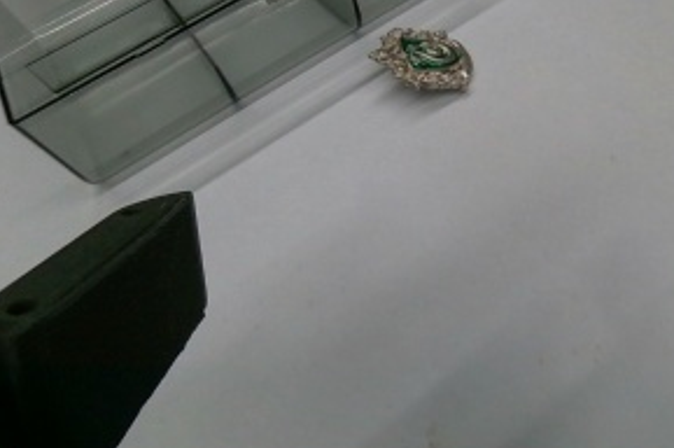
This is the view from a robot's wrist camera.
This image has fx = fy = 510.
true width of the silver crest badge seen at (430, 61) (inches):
1.5
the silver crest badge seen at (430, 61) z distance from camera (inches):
7.5
